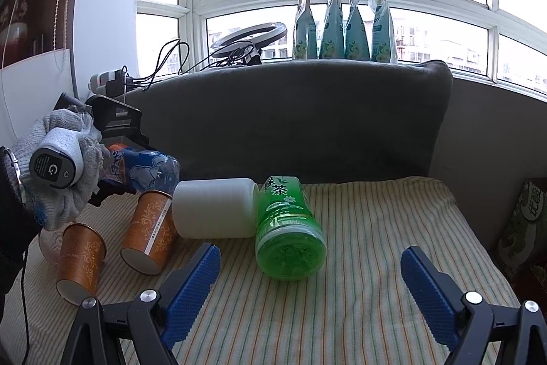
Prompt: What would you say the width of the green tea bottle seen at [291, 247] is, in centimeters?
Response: Close to 5.8 centimeters.

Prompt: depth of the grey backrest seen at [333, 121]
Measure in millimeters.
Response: The camera is 382 millimeters from the grey backrest seen at [333, 121].

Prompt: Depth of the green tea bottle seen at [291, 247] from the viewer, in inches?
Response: Maybe 7.9 inches.

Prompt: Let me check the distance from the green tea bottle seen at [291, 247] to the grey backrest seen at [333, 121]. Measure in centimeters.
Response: Around 24.6 centimeters, point to point.

